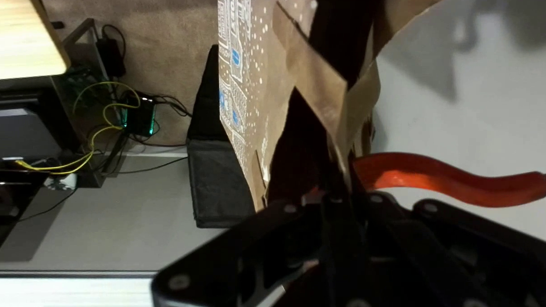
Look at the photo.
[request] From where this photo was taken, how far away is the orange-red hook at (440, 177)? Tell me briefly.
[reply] The depth of the orange-red hook at (440, 177) is 0.19 metres.
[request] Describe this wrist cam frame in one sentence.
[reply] A black gripper reaches toward a torn brown cardboard or paper package and a curved orange-red object, with a wooden surface, yellow cable and dark electronics off to the left.
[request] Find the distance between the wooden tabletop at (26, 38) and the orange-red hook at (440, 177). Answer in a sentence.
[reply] The Euclidean distance from the wooden tabletop at (26, 38) to the orange-red hook at (440, 177) measures 0.60 metres.
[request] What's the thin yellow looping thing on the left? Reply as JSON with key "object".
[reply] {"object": "cable"}
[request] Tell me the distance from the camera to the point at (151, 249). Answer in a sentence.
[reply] The distance from the camera to the point at (151, 249) is 1.53 metres.
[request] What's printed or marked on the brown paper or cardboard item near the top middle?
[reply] It has white speckles and blocks of small print with some blue patches.
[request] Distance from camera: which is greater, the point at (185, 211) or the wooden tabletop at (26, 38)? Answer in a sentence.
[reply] Of the point at (185, 211) and the wooden tabletop at (26, 38), the one farther from the camera is the point at (185, 211).
